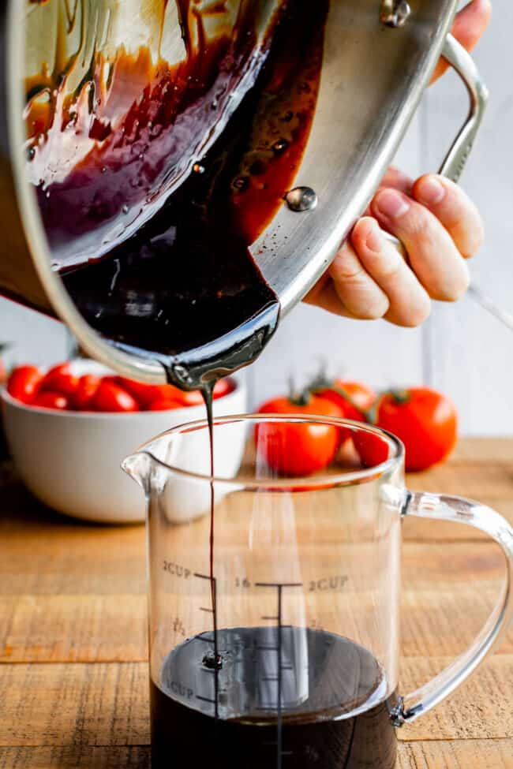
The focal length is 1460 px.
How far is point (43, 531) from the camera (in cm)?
71.7
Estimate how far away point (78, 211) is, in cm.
50.8
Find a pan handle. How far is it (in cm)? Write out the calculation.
Position in the image: (471, 121)
Edge pixels: (403, 254), (471, 57)
Apparent span = √((471 - 403)² + (254 - 57)²) = 208 px
Real span ≈ 8.5 cm
Depth = focal length × real span / apparent span = 1460 × 8.5 / 208 = 59.7 cm
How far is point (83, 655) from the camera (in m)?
0.588
